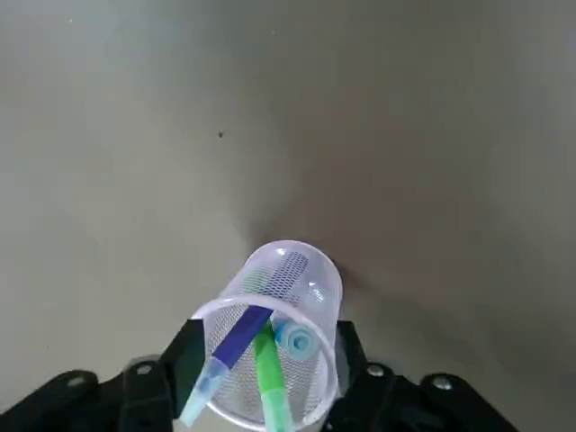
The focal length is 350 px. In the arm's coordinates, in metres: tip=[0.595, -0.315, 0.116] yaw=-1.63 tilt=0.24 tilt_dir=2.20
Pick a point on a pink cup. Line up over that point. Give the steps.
Pink cup: pixel (317, 281)
Where the gripper would land: (287, 297)
Gap right in the picture ≈ 0.011 m
Gap up in the picture ≈ -0.006 m (measured in the arm's xy plane; from this camera angle, the point appears above the landing spot)
Picture right, in the arm's axes = (cos(yaw), sin(yaw)) = (cos(-1.63), sin(-1.63)) = (-0.059, -0.998)
Picture up, in the arm's axes = (-sin(yaw), cos(yaw)) = (0.998, -0.059)
Move = gap right * picture right + gap up * picture up = 0.011 * (-0.059, -0.998) + (-0.006) * (0.998, -0.059) = (-0.007, -0.011) m
New position = tip + move = (0.595, -0.315) + (-0.007, -0.011) = (0.588, -0.326) m
Distance to move = sqrt((-0.007)^2 + (-0.011)^2) = 0.013 m
Lined up before the move (within 0.02 m)? 0.013 < 0.02, so yes
